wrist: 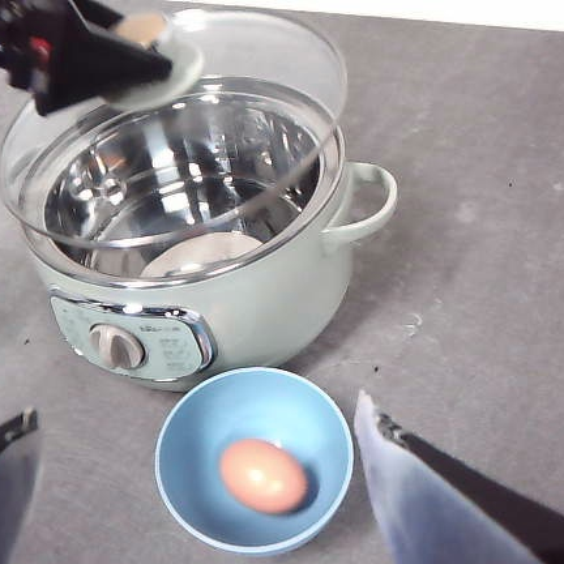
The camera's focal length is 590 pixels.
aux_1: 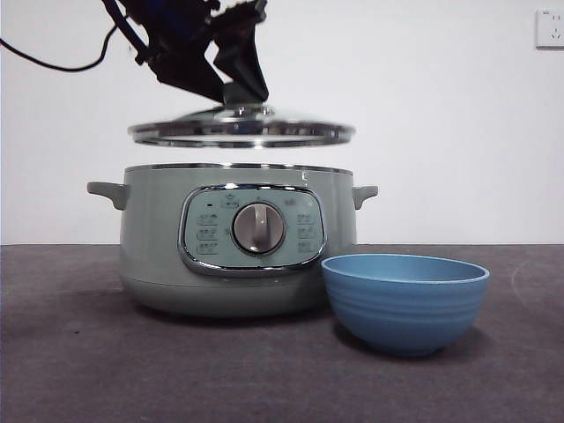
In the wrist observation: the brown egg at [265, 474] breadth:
4.2 cm
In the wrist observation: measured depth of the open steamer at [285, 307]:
38.5 cm
